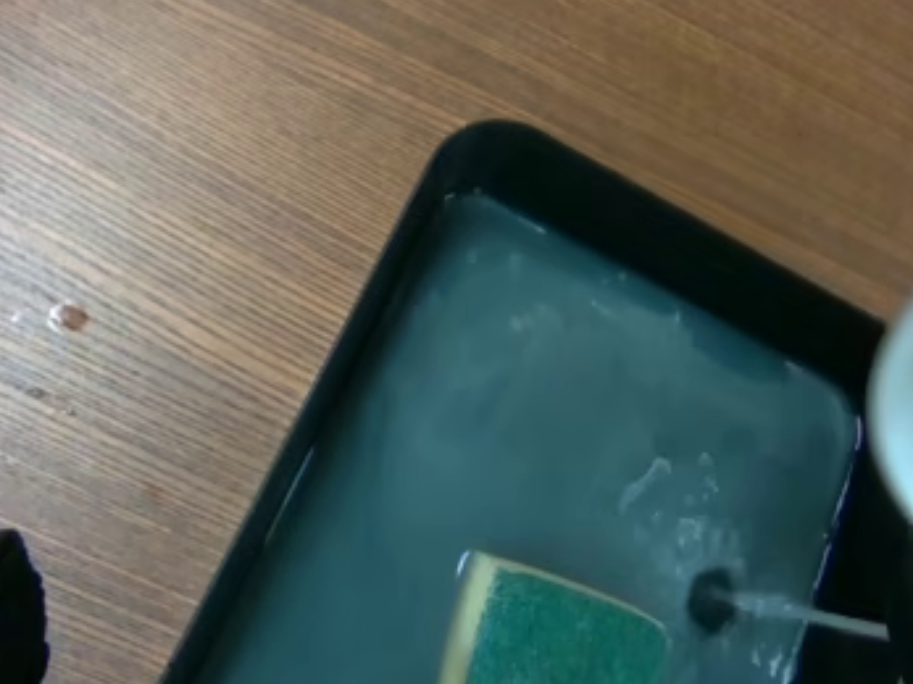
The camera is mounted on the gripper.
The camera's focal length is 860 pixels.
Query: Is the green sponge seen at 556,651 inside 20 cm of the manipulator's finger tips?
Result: yep
